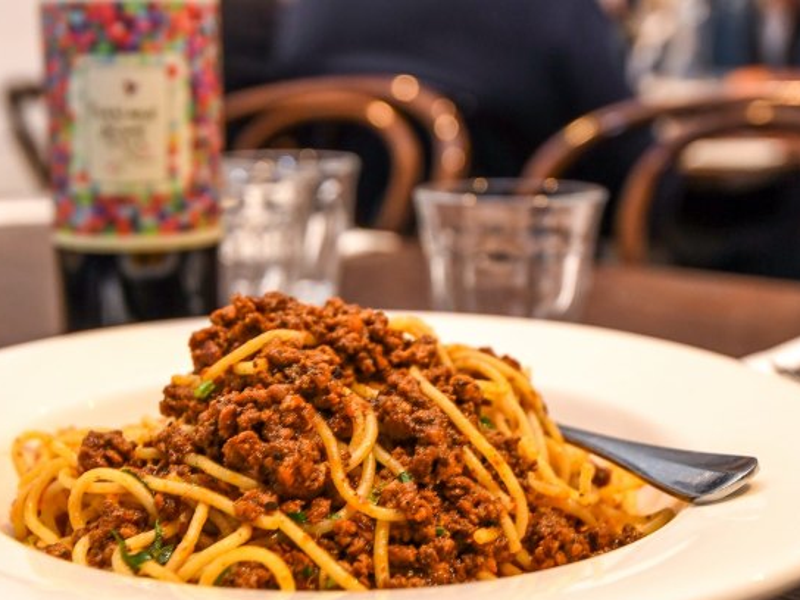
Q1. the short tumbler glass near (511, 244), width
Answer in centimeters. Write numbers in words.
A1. eight centimetres

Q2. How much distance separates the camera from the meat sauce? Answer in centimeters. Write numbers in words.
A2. fifty-four centimetres

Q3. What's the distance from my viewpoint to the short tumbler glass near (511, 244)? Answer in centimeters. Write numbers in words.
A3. eighty-four centimetres

